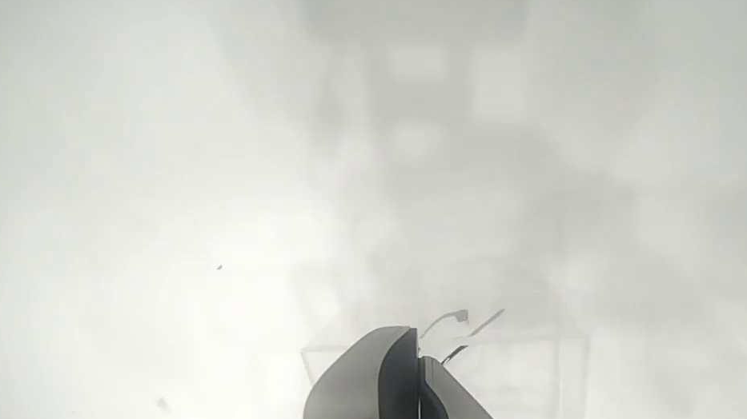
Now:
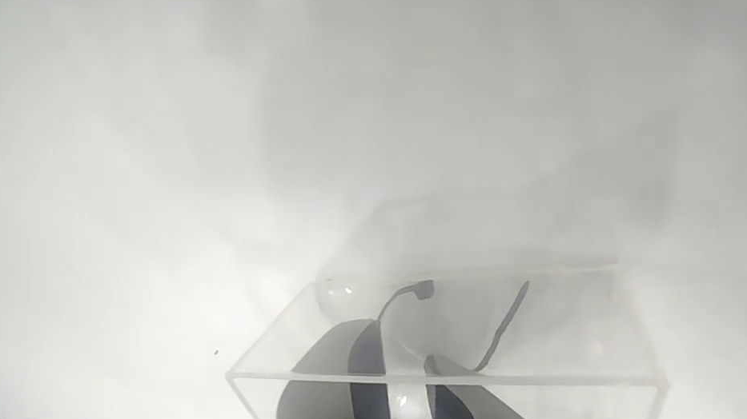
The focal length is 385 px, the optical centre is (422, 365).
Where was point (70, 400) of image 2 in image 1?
[24, 302]
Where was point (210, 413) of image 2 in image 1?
[186, 335]
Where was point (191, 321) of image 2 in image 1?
[211, 233]
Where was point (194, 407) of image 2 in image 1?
[171, 327]
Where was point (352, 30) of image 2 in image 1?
[442, 37]
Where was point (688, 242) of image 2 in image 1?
[624, 238]
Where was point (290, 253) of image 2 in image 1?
[333, 187]
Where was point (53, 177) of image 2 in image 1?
[135, 71]
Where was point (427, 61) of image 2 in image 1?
[485, 72]
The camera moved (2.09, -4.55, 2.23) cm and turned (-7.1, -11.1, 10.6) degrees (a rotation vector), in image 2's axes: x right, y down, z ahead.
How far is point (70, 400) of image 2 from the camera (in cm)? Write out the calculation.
Same point in image 1: (24, 302)
Lens distortion: too large to triangulate
Depth ≈ 21.8 cm
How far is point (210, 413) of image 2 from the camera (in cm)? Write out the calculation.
Same point in image 1: (186, 335)
Lens distortion: small
Corrected for the turn = (186, 335) rotated by (7.1, 11.1, -10.6) degrees = (271, 326)
Parallax in y = 326 - 413 = -87 px
Pixels from centre = 326 - 365 = -39 px
Depth = (focal length * move down - pixels from centre * move ahead) / parallax = (385 * (-4.55) - (-39) * 2.23) / (-87) = (-1751.75 - (-86.97)) / (-87) = -1664.78 / (-87) = 19.1 cm
